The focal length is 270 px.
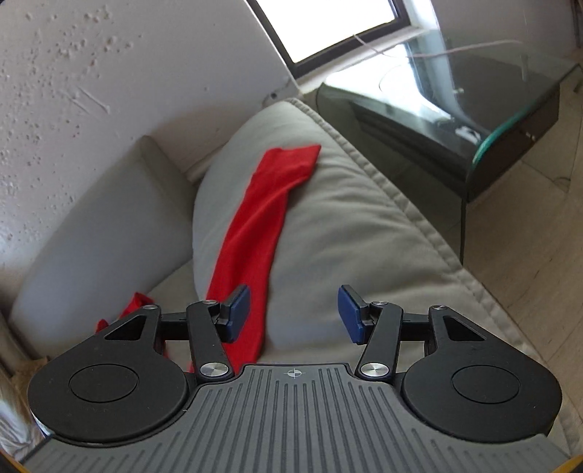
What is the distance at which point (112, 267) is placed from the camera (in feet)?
1.66

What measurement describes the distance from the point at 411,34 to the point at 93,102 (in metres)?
0.91

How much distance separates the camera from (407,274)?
20.3 cm

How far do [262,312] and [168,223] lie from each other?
1.163ft

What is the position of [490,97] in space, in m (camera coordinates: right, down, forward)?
(0.294, -0.204, 0.300)

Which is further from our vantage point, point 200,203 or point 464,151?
point 200,203

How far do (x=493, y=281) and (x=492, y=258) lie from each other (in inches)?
2.62

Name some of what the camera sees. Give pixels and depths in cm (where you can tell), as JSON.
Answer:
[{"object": "sleeve", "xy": [262, 226], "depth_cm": 28.8}, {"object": "glass side table", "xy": [485, 146]}, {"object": "pillow", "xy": [346, 237], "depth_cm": 24.0}]

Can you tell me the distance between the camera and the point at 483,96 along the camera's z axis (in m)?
0.31

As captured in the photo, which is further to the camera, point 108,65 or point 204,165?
point 204,165

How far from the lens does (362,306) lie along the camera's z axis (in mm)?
100

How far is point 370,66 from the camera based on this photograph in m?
0.58

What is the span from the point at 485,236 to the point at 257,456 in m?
0.77

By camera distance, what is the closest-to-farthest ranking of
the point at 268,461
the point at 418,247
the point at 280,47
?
the point at 268,461 < the point at 418,247 < the point at 280,47

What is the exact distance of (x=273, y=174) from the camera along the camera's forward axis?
322 millimetres

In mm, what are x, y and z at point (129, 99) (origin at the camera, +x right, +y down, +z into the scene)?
(-376, -294, 471)

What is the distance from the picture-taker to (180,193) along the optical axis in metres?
0.54

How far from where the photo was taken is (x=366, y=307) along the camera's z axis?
0.10 metres
